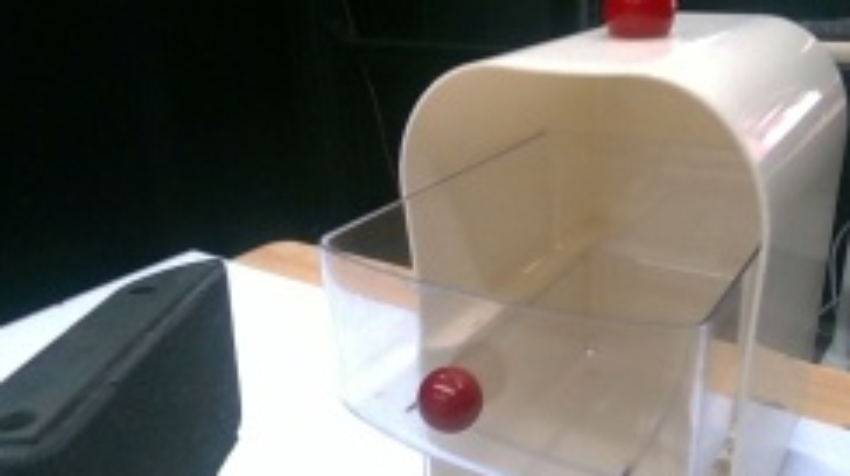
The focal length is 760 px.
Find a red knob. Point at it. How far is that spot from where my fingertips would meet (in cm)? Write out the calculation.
Where the fingertips would meet: at (538, 293), depth ~ 11.2 cm
Red knob: at (449, 397), depth ~ 19.6 cm
Forward = object depth - fingertip depth = 19.6 - 11.2 = 8.4 cm
Right of the fingertips ~ -1.6 cm
Down from the fingertips ~ 3.2 cm
Distance = sqrt(forward**2 + right**2 + down**2) = sqrt(8.4**2 + (-1.6)**2 + 3.2**2) = 9.1 cm
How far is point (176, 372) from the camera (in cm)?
7.6
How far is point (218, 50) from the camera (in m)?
1.485
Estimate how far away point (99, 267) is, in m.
1.340
